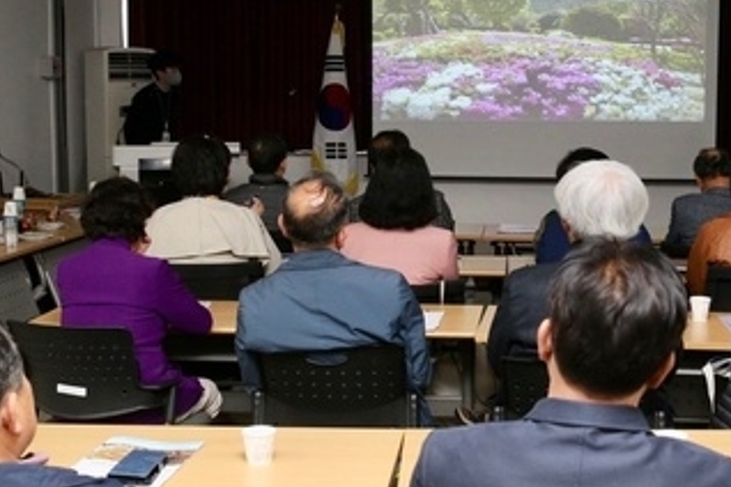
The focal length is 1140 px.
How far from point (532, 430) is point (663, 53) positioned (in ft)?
26.7

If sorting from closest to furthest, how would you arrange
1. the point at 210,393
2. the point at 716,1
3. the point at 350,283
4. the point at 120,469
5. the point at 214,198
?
the point at 120,469, the point at 350,283, the point at 210,393, the point at 214,198, the point at 716,1

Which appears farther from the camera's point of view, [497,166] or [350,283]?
[497,166]

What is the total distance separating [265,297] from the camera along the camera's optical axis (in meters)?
3.33

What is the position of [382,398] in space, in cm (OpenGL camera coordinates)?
(5, -45, -336)

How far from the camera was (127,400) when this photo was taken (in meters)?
3.63

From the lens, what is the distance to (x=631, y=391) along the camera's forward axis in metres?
1.66

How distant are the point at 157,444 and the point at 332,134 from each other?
7.10 m

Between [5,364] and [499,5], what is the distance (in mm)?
7973

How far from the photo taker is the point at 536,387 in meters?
3.19

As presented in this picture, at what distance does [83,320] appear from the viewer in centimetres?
379

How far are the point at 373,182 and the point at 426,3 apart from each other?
17.7ft

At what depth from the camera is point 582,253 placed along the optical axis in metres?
1.78

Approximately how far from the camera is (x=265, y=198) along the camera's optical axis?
5855mm

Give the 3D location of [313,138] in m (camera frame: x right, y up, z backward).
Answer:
(-0.44, 0.90, -9.85)

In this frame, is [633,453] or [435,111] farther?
[435,111]

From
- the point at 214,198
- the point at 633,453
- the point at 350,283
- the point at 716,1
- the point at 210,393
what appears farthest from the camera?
the point at 716,1

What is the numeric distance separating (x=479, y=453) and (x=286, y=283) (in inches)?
68.2

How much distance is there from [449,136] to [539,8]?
1.31 m

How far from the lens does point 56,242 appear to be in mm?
6330

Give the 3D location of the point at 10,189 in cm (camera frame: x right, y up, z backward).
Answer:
(-251, 39, -841)

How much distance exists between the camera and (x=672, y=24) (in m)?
9.18

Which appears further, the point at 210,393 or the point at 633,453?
the point at 210,393
